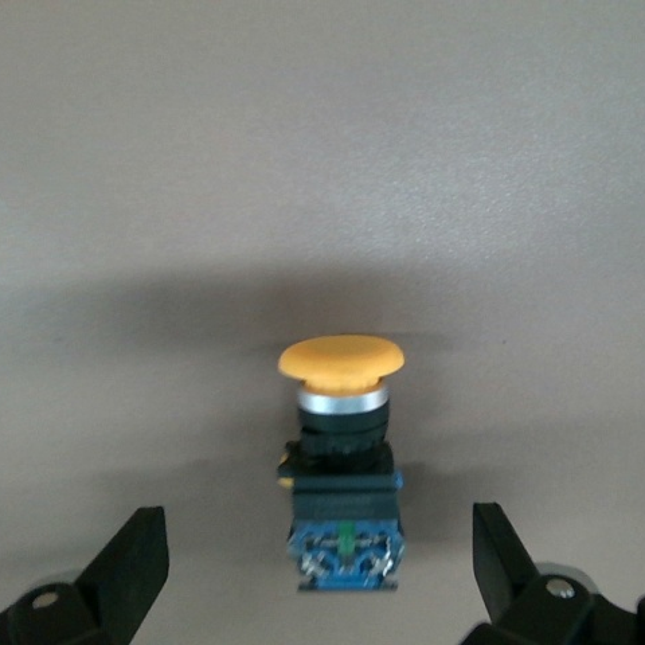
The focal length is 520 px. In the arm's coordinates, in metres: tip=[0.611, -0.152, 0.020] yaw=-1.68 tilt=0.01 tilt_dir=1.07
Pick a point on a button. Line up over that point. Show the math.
Button: at (340, 444)
Spot straight below the gripper: (319, 513)
Gap right in the image ≈ 0.007 m
Gap up in the image ≈ 0.022 m
Image right, in the arm's axes = (cos(yaw), sin(yaw)) = (cos(-1.68), sin(-1.68)) = (-0.109, -0.994)
Image up, in the arm's axes = (-sin(yaw), cos(yaw)) = (0.994, -0.109)
Move = gap right · image right + gap up · image up = 0.007 · (-0.109, -0.994) + 0.022 · (0.994, -0.109) = (0.021, -0.009) m
Goal = tip + move = (0.611, -0.152) + (0.021, -0.009) = (0.632, -0.161) m
Length of the move = √(0.021² + (-0.009)²) = 0.023 m
Lined up before the move (within 0.02 m)? 0.023 ≥ 0.02, so no
